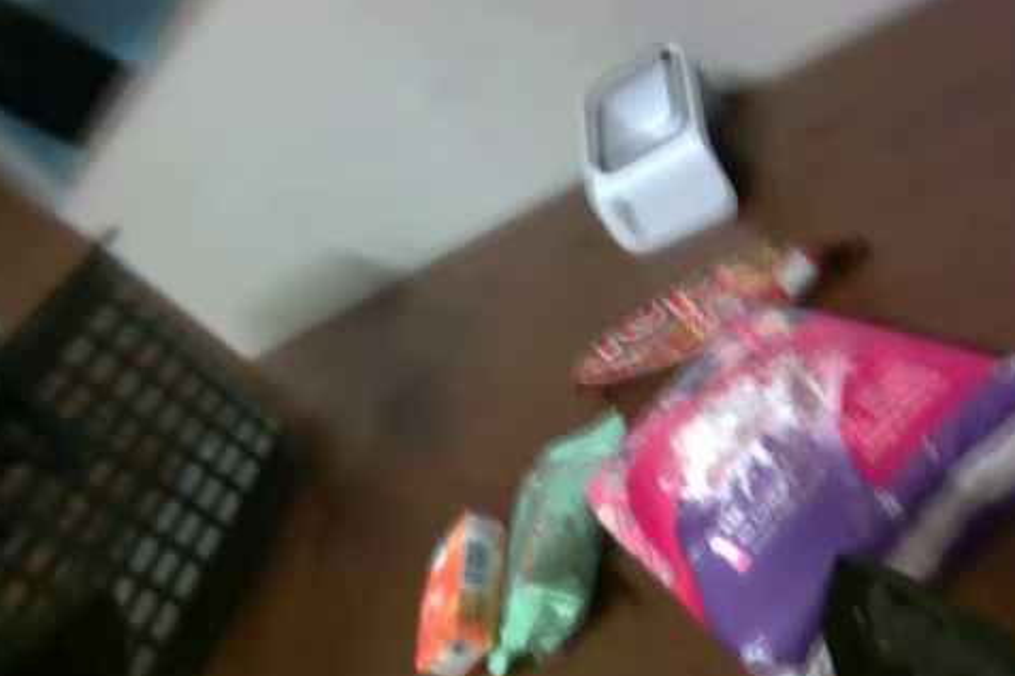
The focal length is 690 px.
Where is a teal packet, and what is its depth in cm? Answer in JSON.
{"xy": [557, 532], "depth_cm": 32.5}
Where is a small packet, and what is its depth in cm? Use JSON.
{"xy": [457, 621], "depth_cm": 33.8}
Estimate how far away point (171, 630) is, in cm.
56.1
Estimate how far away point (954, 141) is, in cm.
36.4
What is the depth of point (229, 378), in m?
0.64
